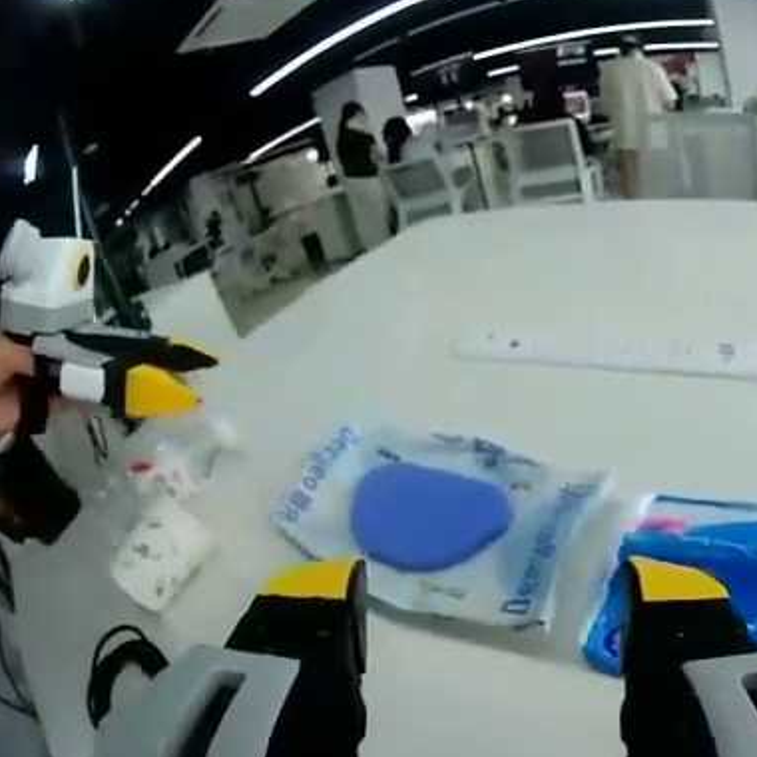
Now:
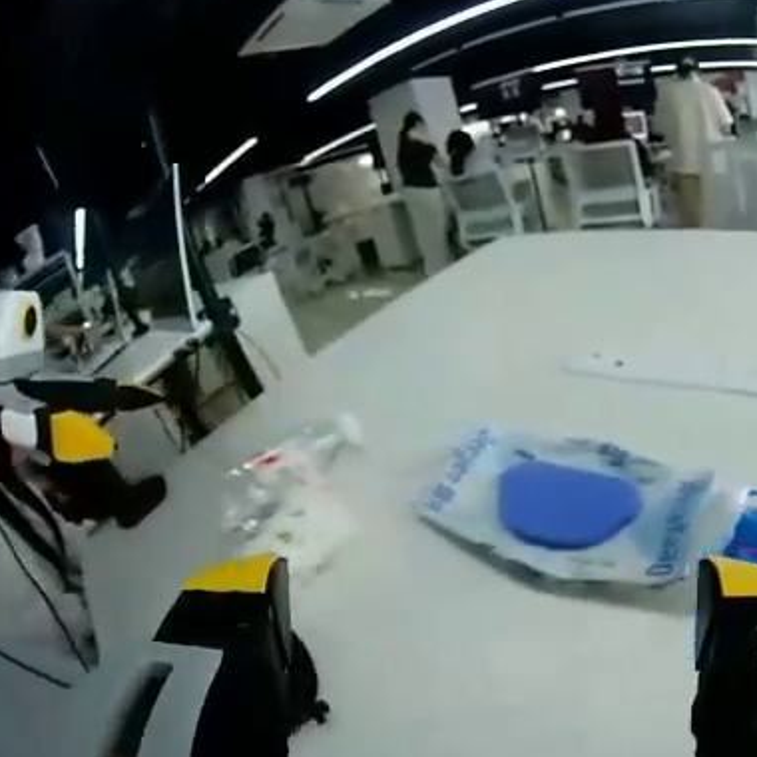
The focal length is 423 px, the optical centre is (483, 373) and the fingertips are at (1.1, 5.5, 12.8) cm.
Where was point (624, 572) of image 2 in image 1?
[473, 607]
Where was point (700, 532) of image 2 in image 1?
[572, 558]
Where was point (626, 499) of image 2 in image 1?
[495, 508]
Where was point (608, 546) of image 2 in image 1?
[466, 569]
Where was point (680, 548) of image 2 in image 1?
[541, 579]
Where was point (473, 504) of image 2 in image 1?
[328, 515]
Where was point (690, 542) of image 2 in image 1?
[555, 571]
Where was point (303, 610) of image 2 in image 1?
[171, 628]
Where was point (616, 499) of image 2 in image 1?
[484, 508]
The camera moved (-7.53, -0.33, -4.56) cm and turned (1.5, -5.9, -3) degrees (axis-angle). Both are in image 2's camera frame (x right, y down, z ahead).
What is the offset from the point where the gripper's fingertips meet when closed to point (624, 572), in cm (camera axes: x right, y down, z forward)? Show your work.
Same point in image 1: (473, 607)
Lens distortion: too large to triangulate
Depth ≈ 22.0 cm
Right of the camera ≈ 8.4 cm
Down from the camera ≈ 11.8 cm
Offset = (right, down, depth) − fingertips = (8.4, 11.8, 22.0) − (1.1, 5.5, 12.8) = (7.3, 6.3, 9.2) cm
Between the fingers? no
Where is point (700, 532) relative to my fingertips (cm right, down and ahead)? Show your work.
Same point in image 1: (572, 558)
Lens distortion: too large to triangulate
Depth ≈ 21.2 cm
Right of the camera ≈ 12.7 cm
Down from the camera ≈ 9.4 cm
Offset = (right, down, depth) − fingertips = (12.7, 9.4, 21.2) − (1.1, 5.5, 12.8) = (11.6, 3.9, 8.4) cm
Between the fingers? no
